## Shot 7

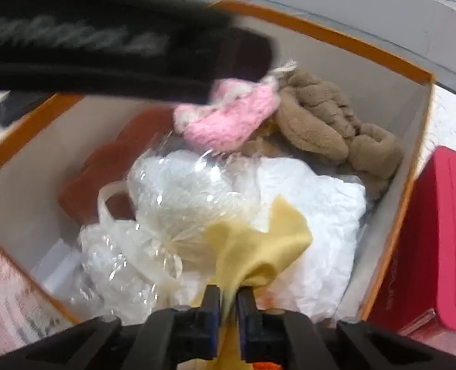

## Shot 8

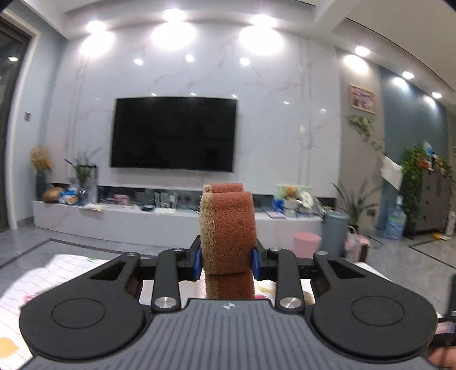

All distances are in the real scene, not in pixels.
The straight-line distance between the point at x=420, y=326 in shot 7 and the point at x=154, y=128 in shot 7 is 22 centimeters.
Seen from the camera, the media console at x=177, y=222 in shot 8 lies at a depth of 178 centimeters.
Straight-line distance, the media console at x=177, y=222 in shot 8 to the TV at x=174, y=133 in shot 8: 78 centimeters.
